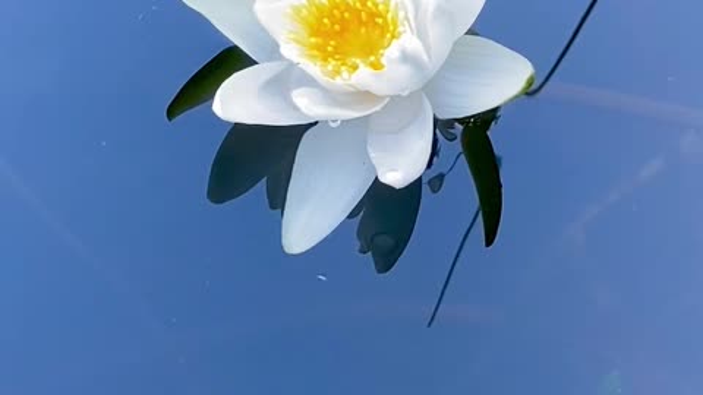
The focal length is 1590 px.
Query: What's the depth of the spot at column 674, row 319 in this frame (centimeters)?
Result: It's 53.5 centimeters away.
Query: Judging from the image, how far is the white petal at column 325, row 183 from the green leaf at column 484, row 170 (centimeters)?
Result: Roughly 6.4 centimeters in a straight line.
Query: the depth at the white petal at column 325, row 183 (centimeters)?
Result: Depth: 51.9 centimeters.
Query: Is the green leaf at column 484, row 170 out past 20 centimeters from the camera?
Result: Yes
